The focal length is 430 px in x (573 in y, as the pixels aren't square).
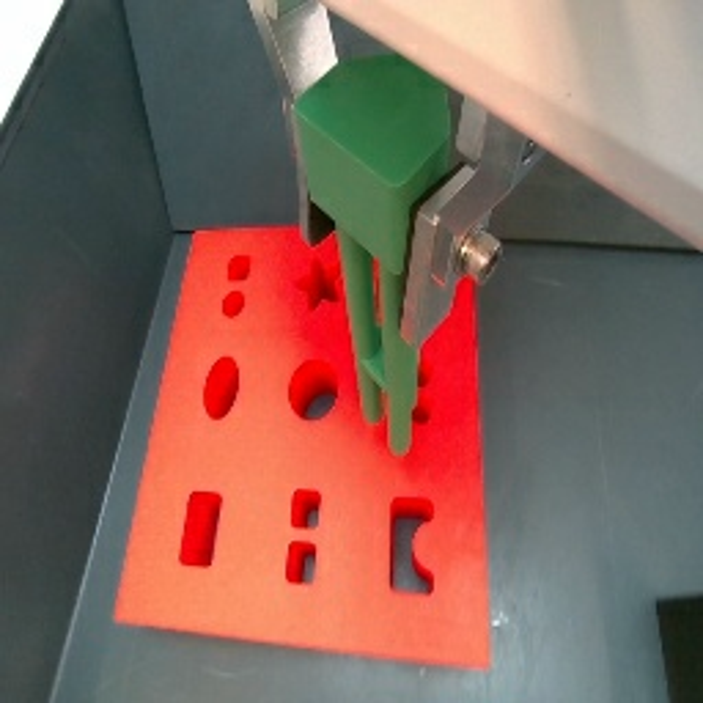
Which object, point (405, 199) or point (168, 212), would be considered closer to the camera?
point (405, 199)

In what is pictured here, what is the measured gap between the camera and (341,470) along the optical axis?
282 mm

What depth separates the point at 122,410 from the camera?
1.217 ft

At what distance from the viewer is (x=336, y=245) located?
0.34 metres

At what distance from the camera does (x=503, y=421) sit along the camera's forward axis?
329 millimetres

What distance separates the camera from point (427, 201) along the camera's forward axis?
0.11m

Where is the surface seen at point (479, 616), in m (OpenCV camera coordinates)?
(0.077, 0.112, 0.243)

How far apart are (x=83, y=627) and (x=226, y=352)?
0.614 ft

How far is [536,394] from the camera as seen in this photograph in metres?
0.33

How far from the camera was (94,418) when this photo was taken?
13.68 inches

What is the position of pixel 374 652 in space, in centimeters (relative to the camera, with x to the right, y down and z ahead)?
(1.8, 12.8, 24.5)

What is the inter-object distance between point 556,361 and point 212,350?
268 mm

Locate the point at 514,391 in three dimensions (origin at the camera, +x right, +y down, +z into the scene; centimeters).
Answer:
(13.4, 2.1, 33.5)

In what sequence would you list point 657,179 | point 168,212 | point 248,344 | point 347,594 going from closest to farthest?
1. point 657,179
2. point 347,594
3. point 248,344
4. point 168,212

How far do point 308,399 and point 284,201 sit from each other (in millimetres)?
150

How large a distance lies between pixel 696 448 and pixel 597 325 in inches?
3.62

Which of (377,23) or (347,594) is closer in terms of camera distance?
(377,23)

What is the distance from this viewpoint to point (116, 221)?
37.4 centimetres

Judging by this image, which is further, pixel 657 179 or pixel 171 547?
pixel 171 547

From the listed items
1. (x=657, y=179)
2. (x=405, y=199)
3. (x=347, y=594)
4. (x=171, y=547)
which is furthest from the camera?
(x=171, y=547)

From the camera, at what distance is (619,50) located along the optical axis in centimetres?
6.5

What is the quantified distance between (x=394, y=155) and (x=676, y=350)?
0.33m
